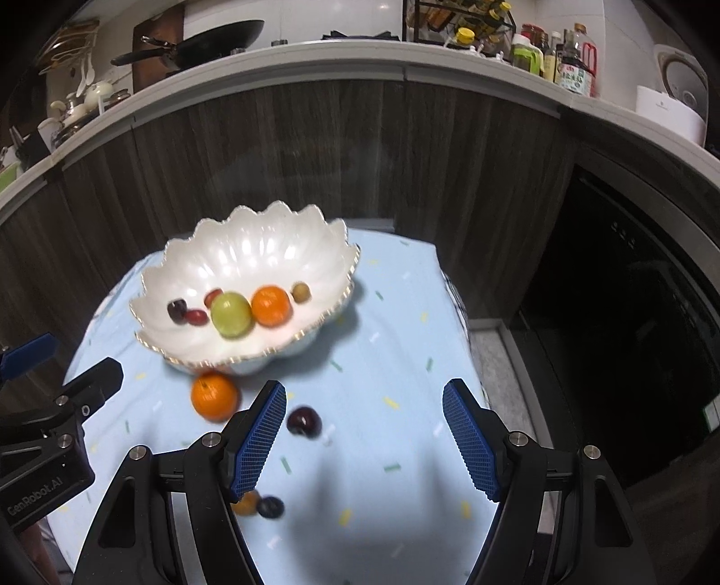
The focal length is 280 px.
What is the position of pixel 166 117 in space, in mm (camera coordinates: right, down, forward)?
(-412, -403, 360)

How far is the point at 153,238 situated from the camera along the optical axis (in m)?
0.57

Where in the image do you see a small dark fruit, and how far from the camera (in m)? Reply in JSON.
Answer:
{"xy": [270, 506], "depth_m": 0.167}

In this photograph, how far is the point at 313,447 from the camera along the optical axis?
8.56 inches

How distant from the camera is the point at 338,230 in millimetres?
344

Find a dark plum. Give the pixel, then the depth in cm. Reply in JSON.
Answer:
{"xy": [304, 421], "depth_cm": 21.5}

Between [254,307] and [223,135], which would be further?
[223,135]

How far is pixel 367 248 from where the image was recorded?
0.42m

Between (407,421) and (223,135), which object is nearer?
(407,421)

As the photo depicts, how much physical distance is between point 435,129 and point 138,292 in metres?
0.61

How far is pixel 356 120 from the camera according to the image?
0.43 meters

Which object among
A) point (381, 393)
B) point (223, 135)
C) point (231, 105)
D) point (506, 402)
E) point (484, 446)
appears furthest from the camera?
point (506, 402)

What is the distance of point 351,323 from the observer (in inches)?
12.45

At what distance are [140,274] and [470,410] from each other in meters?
0.54

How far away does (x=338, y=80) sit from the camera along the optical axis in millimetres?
373

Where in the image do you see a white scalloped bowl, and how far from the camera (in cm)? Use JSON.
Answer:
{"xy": [251, 243], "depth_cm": 39.0}

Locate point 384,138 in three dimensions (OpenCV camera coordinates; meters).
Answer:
(0.039, -0.332, 0.462)

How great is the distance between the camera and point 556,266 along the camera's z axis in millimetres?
563

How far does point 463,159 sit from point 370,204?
0.739 feet

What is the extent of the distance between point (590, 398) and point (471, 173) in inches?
22.14
